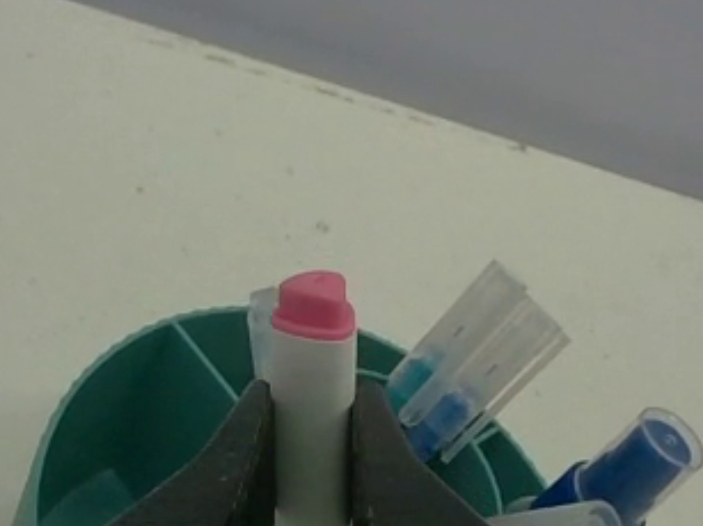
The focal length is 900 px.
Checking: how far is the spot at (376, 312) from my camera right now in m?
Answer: Approx. 0.444 meters.
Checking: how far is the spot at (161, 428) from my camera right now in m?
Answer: Approx. 0.242 meters.
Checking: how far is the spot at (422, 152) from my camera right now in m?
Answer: Approx. 0.590 meters.
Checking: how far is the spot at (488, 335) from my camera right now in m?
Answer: Approx. 0.209 meters.
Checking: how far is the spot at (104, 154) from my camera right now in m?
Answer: Approx. 0.443 meters.
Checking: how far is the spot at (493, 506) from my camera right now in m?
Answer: Approx. 0.209 meters.
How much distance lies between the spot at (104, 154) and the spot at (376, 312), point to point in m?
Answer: Approx. 0.155 meters.
